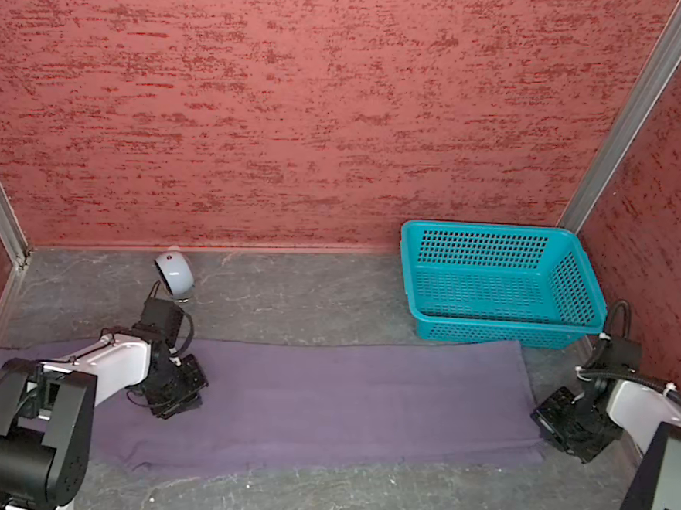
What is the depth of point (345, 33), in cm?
89.2
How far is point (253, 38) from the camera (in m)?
0.900
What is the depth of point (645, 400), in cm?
61.0
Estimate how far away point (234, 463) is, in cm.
91.7
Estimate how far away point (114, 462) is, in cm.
92.1
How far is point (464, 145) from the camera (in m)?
1.062
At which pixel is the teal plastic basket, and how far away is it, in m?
(524, 286), 1.179 m
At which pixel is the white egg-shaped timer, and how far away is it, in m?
(173, 267), 1.095 m
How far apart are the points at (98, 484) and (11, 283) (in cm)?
55.5
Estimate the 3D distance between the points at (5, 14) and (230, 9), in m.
0.355
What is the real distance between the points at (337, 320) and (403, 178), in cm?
31.4
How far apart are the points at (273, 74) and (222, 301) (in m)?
0.448
